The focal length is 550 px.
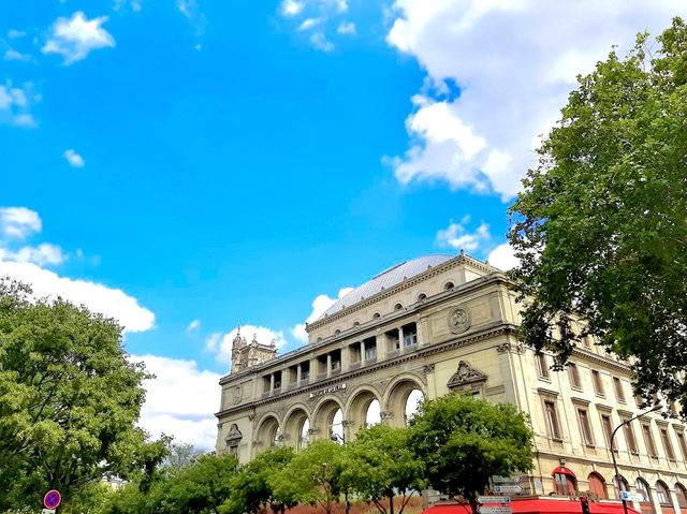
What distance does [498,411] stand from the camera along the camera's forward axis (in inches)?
1086

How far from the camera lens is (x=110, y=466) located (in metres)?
29.3

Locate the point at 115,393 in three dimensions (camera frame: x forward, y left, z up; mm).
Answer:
(26406, 10892, -6510)

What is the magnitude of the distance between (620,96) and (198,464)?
38.7 metres

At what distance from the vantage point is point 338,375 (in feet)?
142

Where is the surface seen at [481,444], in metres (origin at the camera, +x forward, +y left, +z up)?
(25.02, -6.24, -8.50)

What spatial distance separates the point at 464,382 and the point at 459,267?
1001 cm

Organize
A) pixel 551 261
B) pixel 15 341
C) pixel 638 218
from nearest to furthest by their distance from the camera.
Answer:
pixel 638 218 < pixel 551 261 < pixel 15 341

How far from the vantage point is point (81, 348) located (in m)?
25.9

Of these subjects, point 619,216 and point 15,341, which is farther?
point 15,341

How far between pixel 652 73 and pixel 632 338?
9014 mm

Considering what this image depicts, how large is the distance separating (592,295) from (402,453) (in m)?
13.4

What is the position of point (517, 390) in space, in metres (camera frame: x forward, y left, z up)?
(31.39, -9.90, -7.56)

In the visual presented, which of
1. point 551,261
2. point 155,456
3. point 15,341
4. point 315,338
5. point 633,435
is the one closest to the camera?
point 551,261

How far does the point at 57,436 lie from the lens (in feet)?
74.2

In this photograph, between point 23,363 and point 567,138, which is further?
point 23,363

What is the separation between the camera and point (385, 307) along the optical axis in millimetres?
46781

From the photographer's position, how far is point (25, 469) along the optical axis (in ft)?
106

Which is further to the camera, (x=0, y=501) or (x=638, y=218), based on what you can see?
(x=0, y=501)

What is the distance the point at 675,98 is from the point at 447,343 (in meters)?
23.6

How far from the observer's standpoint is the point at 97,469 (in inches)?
1216

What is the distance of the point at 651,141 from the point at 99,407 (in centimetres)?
2407

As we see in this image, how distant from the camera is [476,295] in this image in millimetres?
35750
